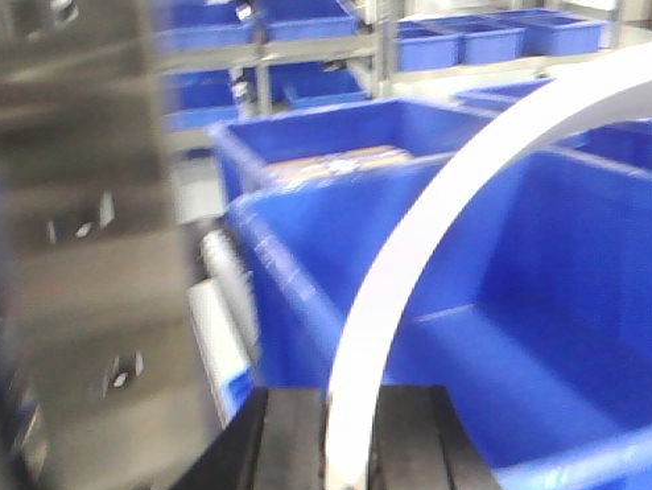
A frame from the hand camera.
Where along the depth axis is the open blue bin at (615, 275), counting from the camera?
Approximately 56.2 cm
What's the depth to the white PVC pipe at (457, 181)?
Approximately 10.6 cm
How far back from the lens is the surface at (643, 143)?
Approximately 73.1 cm
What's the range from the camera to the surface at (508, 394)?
Approximately 53.7 cm
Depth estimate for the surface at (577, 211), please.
Approximately 59.3 cm
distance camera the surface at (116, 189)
Approximately 18.1 cm
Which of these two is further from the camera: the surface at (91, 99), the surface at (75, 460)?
The surface at (75, 460)
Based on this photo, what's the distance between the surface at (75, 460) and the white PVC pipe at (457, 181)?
Approximately 16.5 cm
